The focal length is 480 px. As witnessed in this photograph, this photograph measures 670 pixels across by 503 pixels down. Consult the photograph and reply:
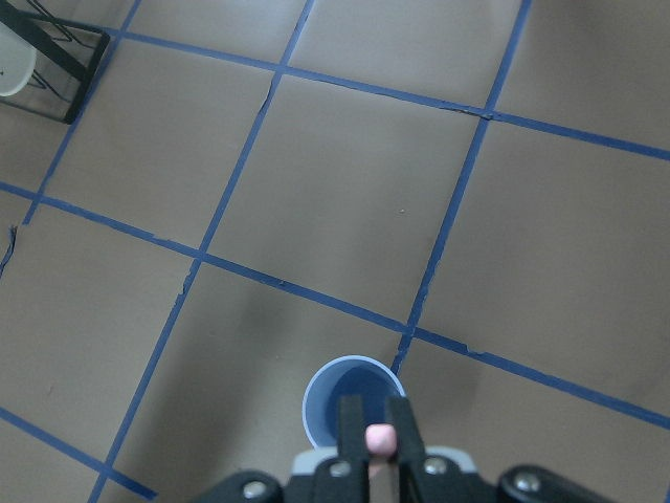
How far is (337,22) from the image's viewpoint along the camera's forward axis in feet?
1.861

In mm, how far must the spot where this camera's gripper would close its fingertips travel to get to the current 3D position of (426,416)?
305

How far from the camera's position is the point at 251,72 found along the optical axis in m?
0.575

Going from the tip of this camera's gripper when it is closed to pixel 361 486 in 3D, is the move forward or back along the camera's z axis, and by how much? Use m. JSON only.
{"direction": "back", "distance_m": 0.053}

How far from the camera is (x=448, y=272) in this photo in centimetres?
47.0

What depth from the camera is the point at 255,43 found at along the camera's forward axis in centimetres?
58.4

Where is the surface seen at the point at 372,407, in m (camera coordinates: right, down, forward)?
(0.027, 0.139, 0.424)

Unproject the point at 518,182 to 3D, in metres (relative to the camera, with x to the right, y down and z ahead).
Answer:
(0.175, -0.065, 0.478)

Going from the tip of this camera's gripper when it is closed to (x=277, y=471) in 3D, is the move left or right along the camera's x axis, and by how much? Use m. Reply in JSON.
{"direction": "left", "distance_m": 0.070}

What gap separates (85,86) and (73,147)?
8.2cm

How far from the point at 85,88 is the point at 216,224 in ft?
0.889

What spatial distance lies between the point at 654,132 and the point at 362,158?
0.285 m

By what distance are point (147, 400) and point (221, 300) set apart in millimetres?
127

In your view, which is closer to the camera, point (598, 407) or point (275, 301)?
point (598, 407)

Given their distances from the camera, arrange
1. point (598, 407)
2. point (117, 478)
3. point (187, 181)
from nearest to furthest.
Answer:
point (598, 407), point (117, 478), point (187, 181)

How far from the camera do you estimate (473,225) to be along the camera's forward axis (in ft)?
1.564

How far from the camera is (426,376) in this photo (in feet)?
1.479

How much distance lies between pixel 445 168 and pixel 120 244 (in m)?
0.371

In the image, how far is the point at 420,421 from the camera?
44.2 centimetres

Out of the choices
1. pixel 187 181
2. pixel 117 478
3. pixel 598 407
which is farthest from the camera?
pixel 187 181

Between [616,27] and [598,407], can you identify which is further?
[616,27]

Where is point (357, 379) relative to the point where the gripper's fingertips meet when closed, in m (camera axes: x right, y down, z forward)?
(0.003, 0.051, 0.248)

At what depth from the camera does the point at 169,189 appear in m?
0.558

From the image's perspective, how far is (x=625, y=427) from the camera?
40.8cm

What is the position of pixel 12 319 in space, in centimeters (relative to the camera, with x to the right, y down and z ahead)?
(-38.1, 8.2, 55.7)

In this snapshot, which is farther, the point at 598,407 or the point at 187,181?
the point at 187,181

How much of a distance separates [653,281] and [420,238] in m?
0.211
